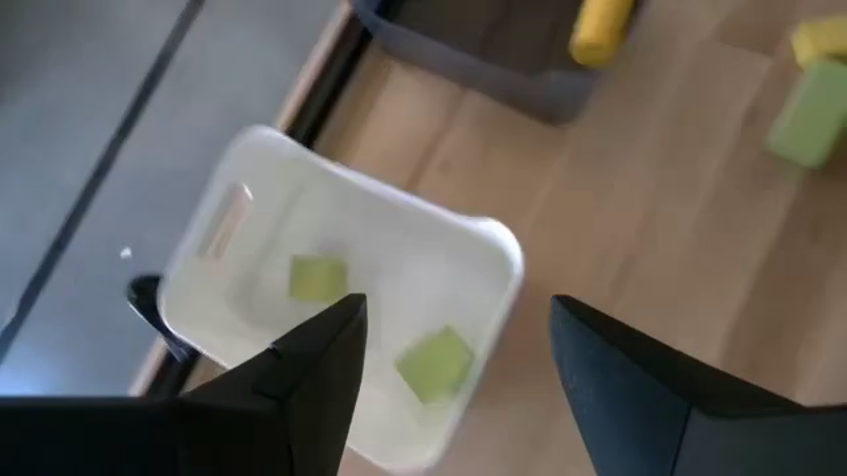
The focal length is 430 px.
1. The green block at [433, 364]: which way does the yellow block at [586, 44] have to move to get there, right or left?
left
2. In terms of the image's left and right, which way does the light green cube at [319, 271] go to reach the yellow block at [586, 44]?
right
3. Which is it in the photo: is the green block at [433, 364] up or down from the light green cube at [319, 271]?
down
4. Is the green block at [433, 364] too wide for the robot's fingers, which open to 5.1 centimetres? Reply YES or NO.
NO
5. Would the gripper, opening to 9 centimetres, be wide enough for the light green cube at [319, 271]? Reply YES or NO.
YES
